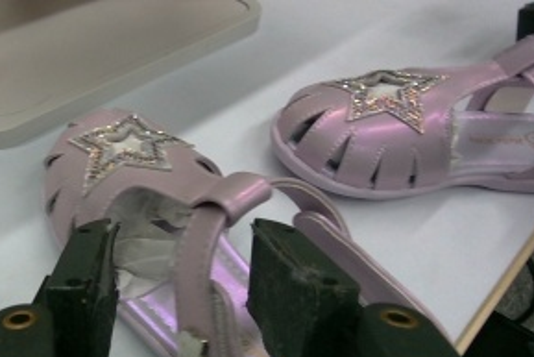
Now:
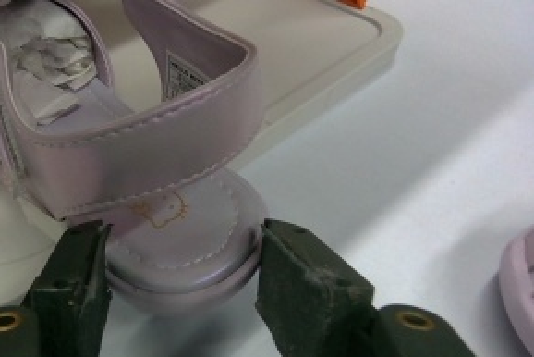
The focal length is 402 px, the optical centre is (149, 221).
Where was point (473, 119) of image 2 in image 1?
[293, 64]
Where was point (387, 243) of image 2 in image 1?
[226, 120]
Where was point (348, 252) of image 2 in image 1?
[203, 123]
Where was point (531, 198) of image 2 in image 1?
hidden
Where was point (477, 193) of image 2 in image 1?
[282, 100]
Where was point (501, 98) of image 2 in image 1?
[312, 55]
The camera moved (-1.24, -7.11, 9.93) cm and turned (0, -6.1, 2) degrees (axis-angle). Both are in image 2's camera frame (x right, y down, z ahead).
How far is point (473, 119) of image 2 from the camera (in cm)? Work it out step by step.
In image 1: (293, 64)
Lens distortion: small
With the camera's turn undone = (293, 64) rotated by (0, 6.1, -2) degrees = (337, 51)
Parallax in x = 337 − 473 = -136 px
Pixels from centre = 337 − 149 = 188 px
Depth = (focal length × move right − pixels from centre × move ahead) / parallax = (402 × (-1.24) − 188 × 9.93) / (-136) = (-498.48 − 1866.84) / (-136) = -2365.32 / (-136) = 17.4 cm
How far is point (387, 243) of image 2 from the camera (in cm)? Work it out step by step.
In image 1: (226, 120)
Lens distortion: small
With the camera's turn undone = (226, 120) rotated by (0, 6.1, -2) degrees = (268, 114)
Parallax in y = 114 − 243 = -129 px
Pixels from centre = 114 − 221 = -107 px
Depth = (focal length × move down − pixels from centre × move ahead) / parallax = (402 × (-7.11) − (-107) × 9.93) / (-129) = (-2858.22 − (-1062.51)) / (-129) = -1795.71 / (-129) = 13.9 cm
